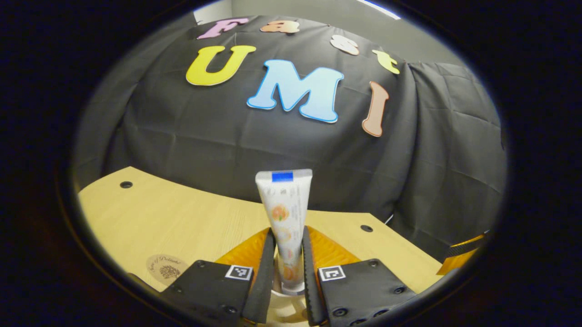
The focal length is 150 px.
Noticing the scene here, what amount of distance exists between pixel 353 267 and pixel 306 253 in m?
0.04

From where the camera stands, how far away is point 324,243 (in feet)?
0.34

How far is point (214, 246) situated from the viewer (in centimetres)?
24.5

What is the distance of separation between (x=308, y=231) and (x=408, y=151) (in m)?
1.01

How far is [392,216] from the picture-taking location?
76.9 centimetres

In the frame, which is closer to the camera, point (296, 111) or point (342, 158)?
point (296, 111)

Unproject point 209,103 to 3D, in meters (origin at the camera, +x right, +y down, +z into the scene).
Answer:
(-0.380, -0.336, 0.551)

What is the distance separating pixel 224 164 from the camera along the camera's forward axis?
23.25 inches

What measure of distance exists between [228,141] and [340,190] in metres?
0.60

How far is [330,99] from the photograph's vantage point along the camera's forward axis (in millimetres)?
613

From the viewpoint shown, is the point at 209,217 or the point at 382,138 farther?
the point at 382,138

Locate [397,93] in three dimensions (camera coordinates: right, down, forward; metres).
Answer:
(0.726, -0.559, 0.663)

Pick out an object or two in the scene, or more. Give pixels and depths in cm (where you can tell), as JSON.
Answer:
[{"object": "cup", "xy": [282, 297]}, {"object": "pale wooden table", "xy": [181, 222], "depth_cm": 27.1}, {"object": "round coaster", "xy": [166, 266]}, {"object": "toothpaste", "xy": [285, 213], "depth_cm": 9.5}]

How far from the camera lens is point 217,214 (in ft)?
1.26

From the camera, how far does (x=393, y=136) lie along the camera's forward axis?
27.70 inches

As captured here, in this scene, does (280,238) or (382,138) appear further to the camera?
(382,138)

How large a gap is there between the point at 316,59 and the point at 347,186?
0.81 metres

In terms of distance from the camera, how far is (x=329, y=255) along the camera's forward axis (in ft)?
0.28
